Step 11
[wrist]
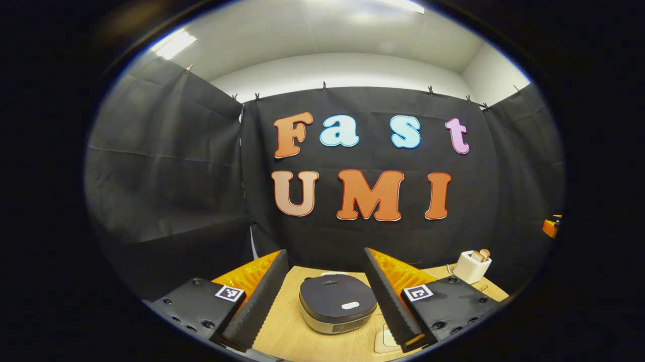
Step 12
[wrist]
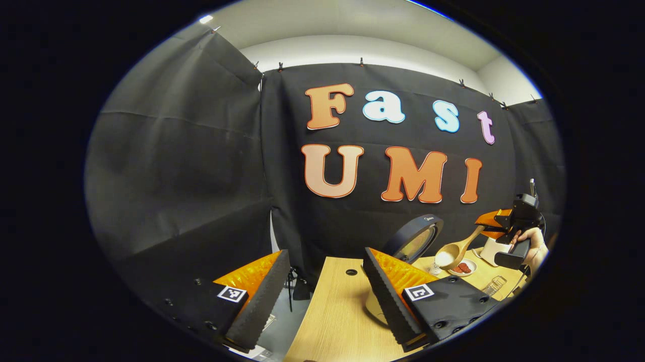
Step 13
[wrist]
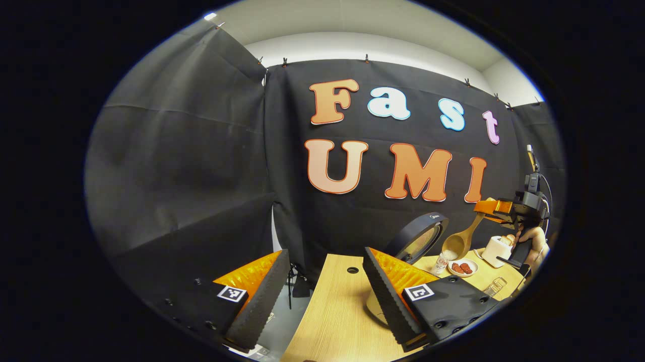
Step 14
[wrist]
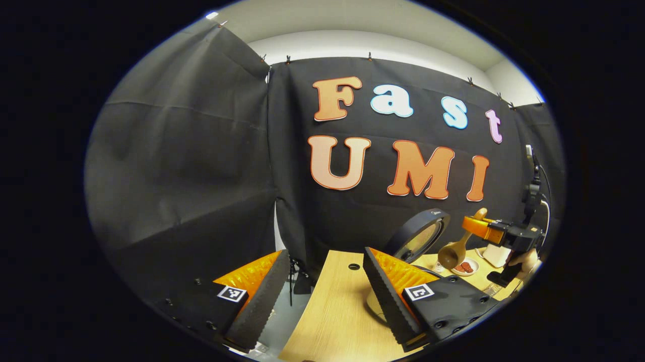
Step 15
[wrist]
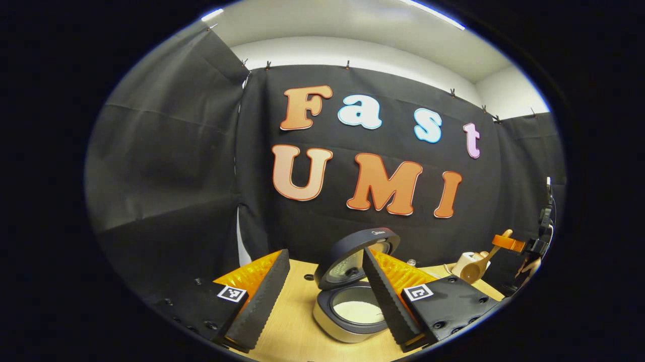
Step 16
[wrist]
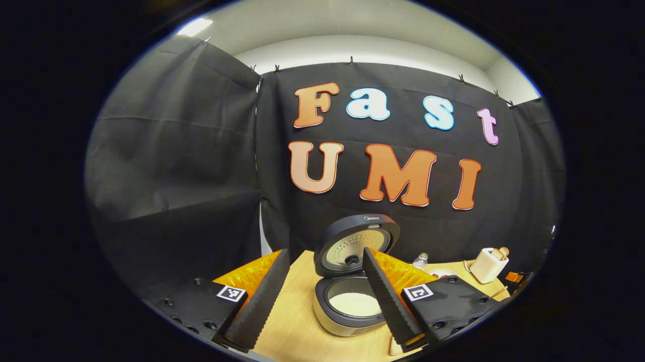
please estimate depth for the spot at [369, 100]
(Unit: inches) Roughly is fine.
29 inches
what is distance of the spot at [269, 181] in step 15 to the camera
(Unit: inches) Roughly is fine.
35 inches
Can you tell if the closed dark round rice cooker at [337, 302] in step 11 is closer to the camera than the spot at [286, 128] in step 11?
yes
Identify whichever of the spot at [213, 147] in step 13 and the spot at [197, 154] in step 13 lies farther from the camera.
the spot at [213, 147] in step 13
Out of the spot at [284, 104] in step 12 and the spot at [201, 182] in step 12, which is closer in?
the spot at [201, 182] in step 12
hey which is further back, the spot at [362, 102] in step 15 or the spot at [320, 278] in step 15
the spot at [362, 102] in step 15
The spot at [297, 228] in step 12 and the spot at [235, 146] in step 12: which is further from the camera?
the spot at [297, 228] in step 12
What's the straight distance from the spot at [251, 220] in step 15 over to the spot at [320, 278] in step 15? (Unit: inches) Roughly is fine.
29 inches
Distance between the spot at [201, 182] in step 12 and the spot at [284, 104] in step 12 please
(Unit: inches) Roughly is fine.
28 inches
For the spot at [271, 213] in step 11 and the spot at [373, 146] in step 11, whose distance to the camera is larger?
the spot at [271, 213] in step 11
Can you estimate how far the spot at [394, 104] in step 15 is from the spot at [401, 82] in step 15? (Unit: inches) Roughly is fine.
9 inches
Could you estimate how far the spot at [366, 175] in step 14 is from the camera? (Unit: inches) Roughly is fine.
31 inches
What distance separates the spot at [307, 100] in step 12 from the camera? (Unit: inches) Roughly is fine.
32 inches
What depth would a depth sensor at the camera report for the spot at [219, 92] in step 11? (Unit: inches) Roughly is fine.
30 inches
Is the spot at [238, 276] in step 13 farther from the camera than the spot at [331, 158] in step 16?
no
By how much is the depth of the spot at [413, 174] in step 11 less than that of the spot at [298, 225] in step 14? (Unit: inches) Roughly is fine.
9 inches
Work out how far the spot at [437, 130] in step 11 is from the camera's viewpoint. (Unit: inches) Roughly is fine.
30 inches
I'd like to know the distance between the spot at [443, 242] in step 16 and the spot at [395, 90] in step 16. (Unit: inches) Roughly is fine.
40 inches
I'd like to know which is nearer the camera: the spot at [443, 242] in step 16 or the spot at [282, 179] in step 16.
the spot at [443, 242] in step 16
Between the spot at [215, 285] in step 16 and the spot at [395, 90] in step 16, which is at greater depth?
the spot at [395, 90] in step 16
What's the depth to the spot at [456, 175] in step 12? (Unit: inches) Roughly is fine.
27 inches
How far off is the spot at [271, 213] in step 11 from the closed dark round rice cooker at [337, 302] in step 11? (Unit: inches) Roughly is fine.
33 inches
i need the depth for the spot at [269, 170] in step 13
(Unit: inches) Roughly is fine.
35 inches
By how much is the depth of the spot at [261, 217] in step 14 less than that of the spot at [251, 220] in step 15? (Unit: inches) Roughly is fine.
5 inches
